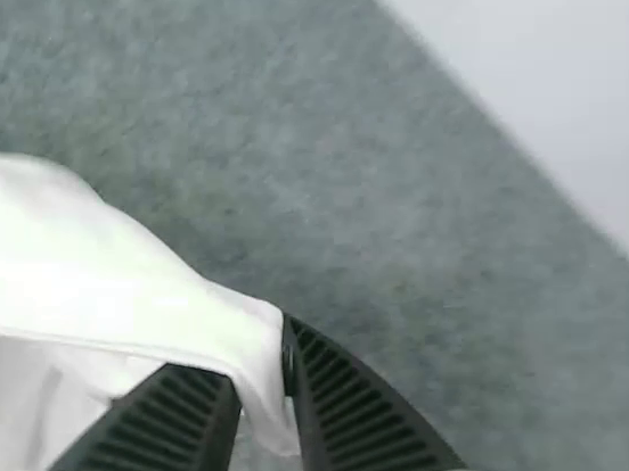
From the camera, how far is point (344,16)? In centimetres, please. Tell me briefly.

The distance from the camera to point (344,16) is 36.8 centimetres.

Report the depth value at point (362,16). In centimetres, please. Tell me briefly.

From the lens, point (362,16) is about 37.2 centimetres away.

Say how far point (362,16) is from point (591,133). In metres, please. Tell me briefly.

Measured in 3D, the distance from point (362,16) to point (591,133) is 0.177 metres.

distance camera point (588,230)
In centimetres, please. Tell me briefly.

Looking through the camera, point (588,230) is about 38.6 centimetres away.

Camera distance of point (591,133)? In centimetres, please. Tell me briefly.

Seen from the camera, point (591,133) lies at a depth of 34.8 centimetres.

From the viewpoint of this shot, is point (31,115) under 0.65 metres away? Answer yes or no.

Yes

